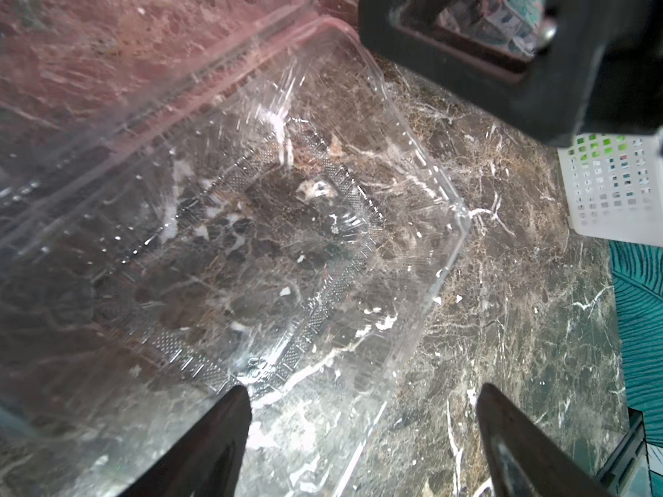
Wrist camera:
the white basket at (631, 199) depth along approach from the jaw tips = 0.256 meters.
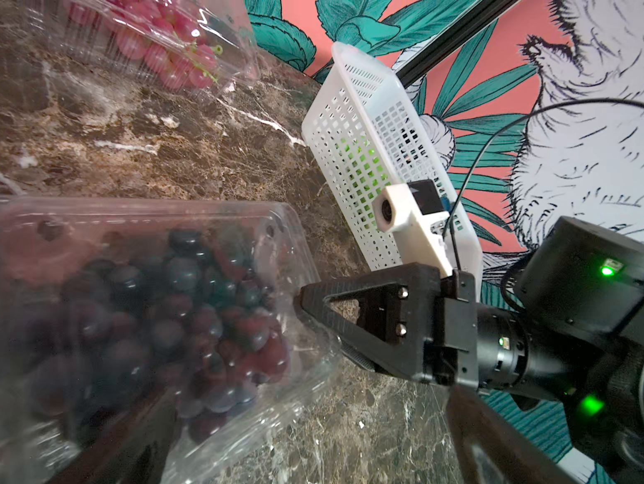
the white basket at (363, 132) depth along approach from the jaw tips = 0.270 meters.
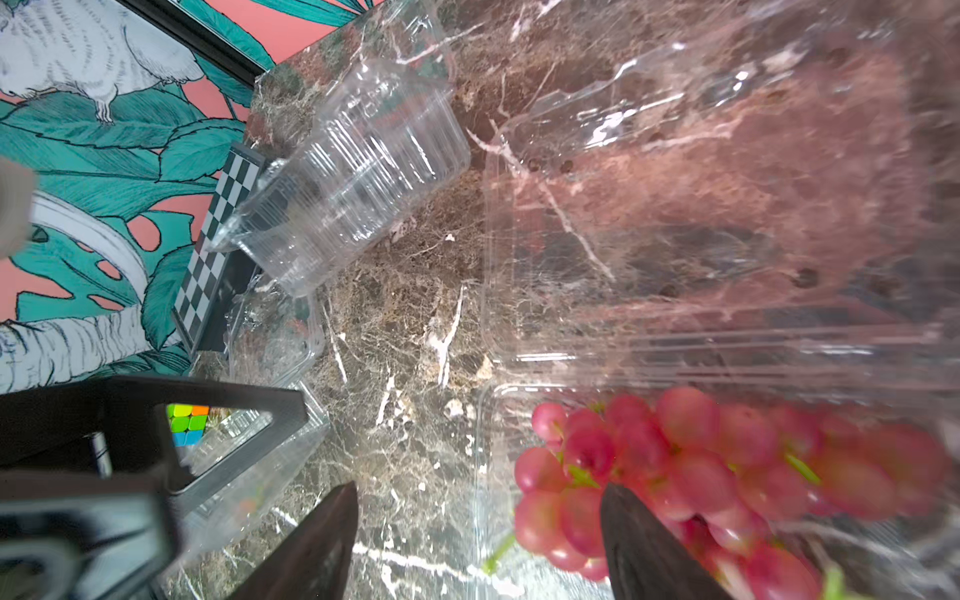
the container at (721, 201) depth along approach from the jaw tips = 0.116 meters.
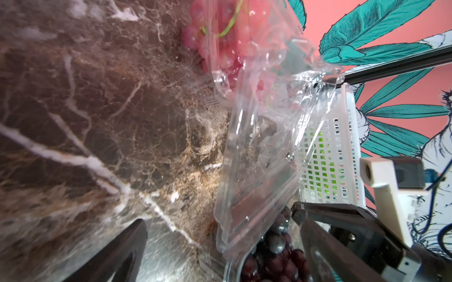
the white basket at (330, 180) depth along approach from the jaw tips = 0.171 meters.
